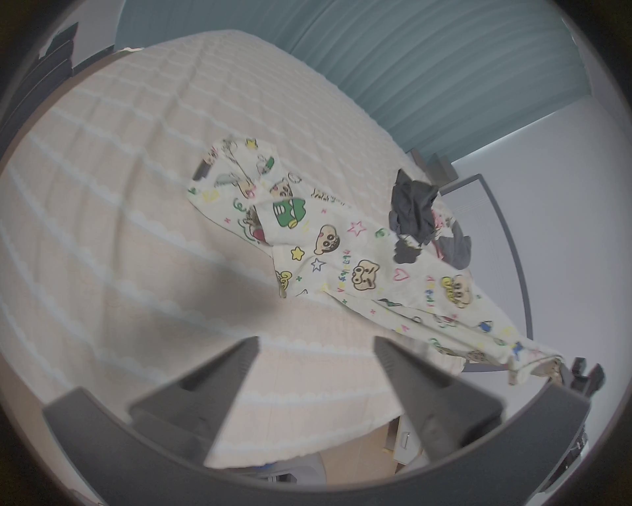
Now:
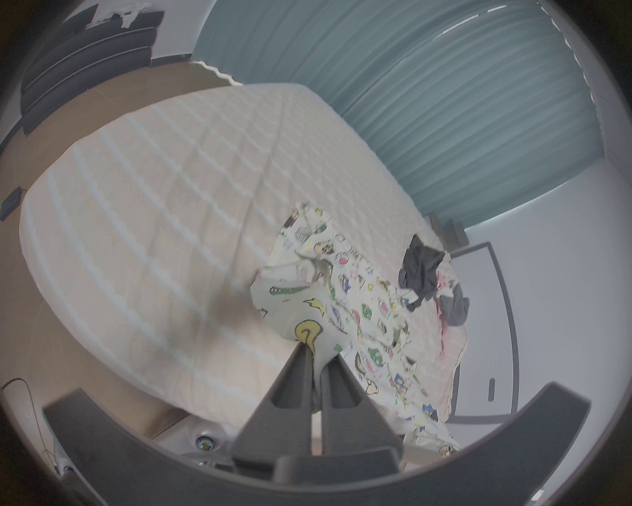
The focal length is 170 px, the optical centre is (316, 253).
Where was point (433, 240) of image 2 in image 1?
[420, 176]
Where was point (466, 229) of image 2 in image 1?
[453, 163]
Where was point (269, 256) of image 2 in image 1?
[174, 229]
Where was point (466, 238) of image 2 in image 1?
[455, 172]
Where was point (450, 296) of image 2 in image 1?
[450, 237]
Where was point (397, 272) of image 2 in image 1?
[386, 215]
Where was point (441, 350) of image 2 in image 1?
hidden
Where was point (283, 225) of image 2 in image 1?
[193, 178]
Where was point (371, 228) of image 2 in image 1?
[342, 164]
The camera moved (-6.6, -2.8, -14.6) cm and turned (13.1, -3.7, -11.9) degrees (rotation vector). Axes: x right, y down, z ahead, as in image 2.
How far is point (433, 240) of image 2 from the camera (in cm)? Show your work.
Match in image 1: (420, 176)
Lens distortion: too large to triangulate
Depth by eye ≈ 119.8 cm
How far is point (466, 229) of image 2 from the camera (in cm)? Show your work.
Match in image 1: (453, 163)
Lens distortion: too large to triangulate
Depth by eye ≈ 150.3 cm
